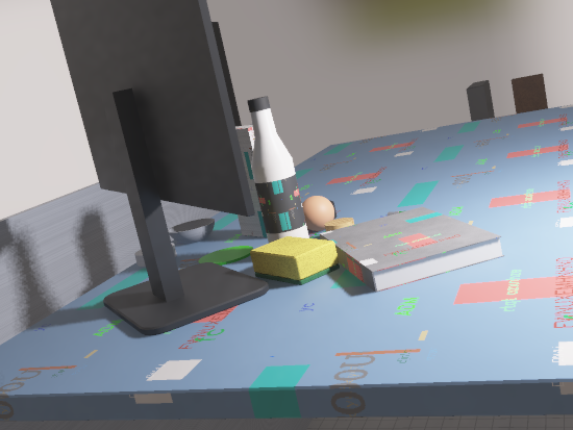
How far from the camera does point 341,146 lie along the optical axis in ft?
7.034

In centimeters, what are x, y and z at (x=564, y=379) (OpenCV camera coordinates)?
(20.7, 12.2, 53.5)

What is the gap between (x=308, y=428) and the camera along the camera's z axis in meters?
2.419

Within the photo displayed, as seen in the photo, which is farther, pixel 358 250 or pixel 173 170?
pixel 358 250

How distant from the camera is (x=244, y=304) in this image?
0.869 metres

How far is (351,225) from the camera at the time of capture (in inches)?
40.91

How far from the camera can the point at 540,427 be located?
6.991 feet

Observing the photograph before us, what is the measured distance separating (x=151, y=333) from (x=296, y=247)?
0.219 meters

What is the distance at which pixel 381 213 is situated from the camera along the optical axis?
1177mm

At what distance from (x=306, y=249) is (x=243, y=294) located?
0.330 ft

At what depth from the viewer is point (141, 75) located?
83.2 cm

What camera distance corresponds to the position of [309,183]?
5.295 feet

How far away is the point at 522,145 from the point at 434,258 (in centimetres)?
79.3

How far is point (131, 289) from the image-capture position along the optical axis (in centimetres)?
100.9

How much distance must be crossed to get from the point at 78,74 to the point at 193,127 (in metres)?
0.429

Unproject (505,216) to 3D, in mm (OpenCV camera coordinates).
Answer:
(307, 1, 1004)

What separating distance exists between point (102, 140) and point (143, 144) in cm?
21.3

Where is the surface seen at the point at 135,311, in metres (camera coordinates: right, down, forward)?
(-0.189, 0.122, 0.901)

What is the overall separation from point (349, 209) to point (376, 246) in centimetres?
36.1
